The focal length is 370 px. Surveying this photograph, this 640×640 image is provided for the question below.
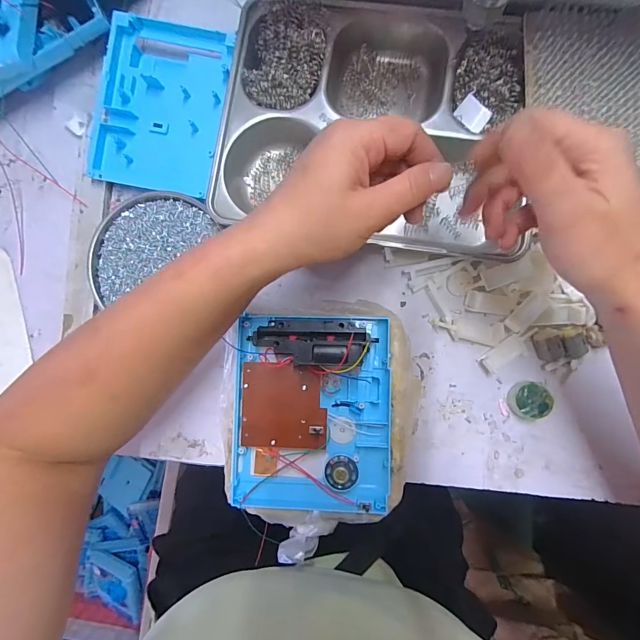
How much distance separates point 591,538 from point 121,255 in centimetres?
98.4

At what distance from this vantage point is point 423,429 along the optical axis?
1.120 feet

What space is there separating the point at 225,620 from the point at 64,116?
47.7 centimetres

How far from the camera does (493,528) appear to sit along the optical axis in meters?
0.903

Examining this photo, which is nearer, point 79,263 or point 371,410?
point 371,410

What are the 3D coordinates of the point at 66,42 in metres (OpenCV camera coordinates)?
(-0.237, -0.260, 0.351)

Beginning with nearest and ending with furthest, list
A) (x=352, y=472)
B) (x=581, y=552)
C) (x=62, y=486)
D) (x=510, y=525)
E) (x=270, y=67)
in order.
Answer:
(x=62, y=486) < (x=352, y=472) < (x=270, y=67) < (x=581, y=552) < (x=510, y=525)

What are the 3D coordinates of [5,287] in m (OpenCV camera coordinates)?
(-0.324, -0.033, 0.379)

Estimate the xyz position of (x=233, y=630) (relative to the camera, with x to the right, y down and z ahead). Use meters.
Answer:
(-0.055, 0.197, 0.226)

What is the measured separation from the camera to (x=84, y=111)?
1.265ft

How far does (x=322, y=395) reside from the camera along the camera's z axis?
1.043ft

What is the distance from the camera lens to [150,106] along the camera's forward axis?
371mm

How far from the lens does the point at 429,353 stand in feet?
1.144

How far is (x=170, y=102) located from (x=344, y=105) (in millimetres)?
173

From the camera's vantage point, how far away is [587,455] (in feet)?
1.083

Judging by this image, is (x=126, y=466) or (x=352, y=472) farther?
(x=126, y=466)

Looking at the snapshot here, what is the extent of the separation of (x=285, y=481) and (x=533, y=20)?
0.449 metres

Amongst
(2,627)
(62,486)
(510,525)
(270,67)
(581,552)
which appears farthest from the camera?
(510,525)

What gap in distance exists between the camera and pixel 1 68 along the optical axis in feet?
1.126

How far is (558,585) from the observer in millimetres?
801

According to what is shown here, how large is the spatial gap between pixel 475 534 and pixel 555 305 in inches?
33.01

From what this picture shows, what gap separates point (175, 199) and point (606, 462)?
470 millimetres

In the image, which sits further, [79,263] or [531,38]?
[79,263]
